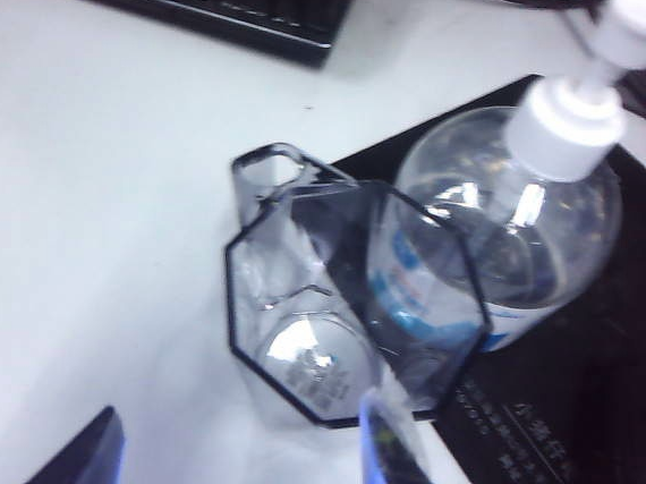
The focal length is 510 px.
Are the gripper fingertips closer than 200 mm to the bottle? (yes/no) yes
